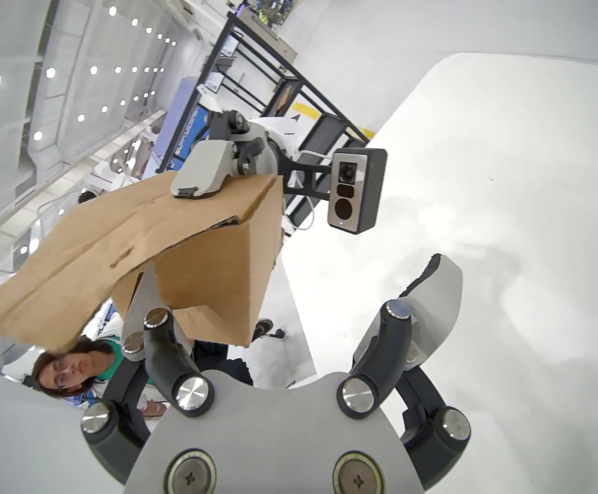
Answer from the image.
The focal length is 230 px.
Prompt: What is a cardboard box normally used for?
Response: Storing or shipping things

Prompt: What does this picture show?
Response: A robot gripper's view of an open cardboard box held up beside a white table, with another robot arm behind it and a person in the background.

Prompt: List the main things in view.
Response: Cardboard box, gripper, robot arm with camera, white table, black frame, person

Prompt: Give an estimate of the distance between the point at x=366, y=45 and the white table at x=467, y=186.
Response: 8.8ft

